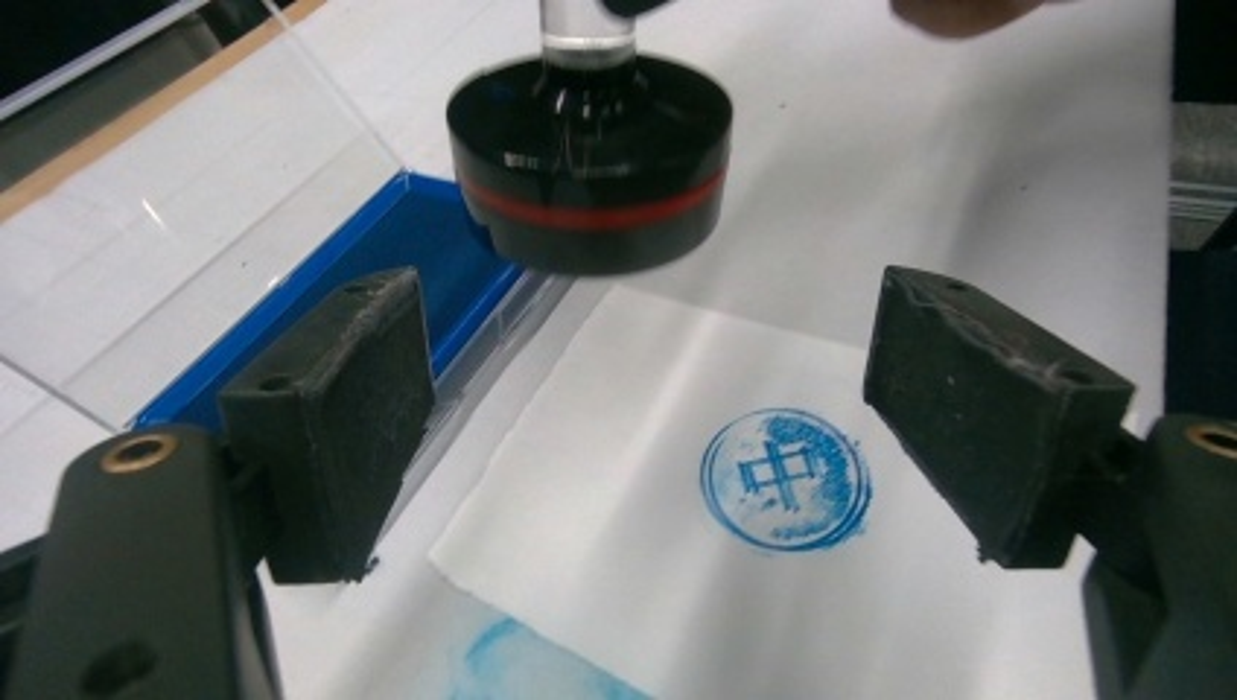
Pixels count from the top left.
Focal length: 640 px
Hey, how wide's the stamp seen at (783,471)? About 41 millimetres.
